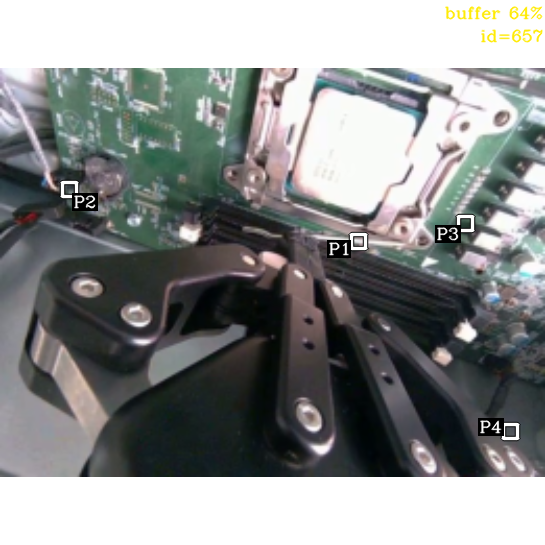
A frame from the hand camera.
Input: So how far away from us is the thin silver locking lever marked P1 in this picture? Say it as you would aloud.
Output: Sixteen centimetres.
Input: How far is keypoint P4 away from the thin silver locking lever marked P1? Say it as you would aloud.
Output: Twelve centimetres.
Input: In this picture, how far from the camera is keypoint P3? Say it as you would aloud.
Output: Fifteen centimetres.
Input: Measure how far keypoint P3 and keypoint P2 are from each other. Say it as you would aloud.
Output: Twenty centimetres.
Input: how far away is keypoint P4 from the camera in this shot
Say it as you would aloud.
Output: Seventeen centimetres.
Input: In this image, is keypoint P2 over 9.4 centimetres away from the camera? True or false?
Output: True.
